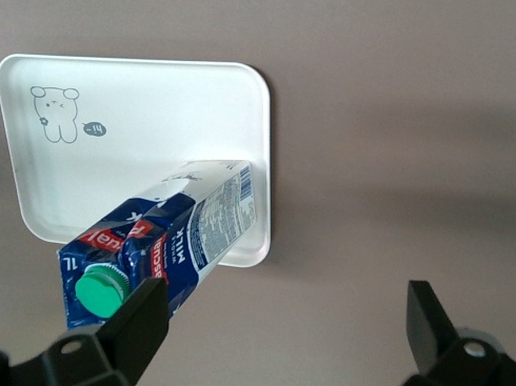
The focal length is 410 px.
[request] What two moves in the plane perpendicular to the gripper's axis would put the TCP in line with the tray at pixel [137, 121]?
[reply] Left 18 centimetres, up 5 centimetres
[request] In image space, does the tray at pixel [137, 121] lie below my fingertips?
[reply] No
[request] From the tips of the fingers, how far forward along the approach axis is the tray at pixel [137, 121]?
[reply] 28 centimetres
